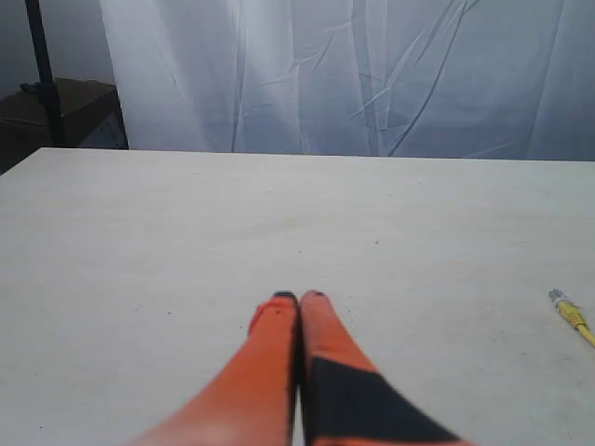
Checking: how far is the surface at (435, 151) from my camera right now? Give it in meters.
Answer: Around 0.84 meters.
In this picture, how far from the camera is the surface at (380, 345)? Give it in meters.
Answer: It's roughly 0.37 meters from the lens.
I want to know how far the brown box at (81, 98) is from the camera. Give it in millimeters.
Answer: The brown box at (81, 98) sits about 902 millimeters away.
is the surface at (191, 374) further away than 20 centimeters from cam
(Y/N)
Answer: Y
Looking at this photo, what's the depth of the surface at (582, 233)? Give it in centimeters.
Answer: 52 centimeters or so.
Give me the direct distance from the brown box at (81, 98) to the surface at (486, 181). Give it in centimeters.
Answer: approx 76 centimeters
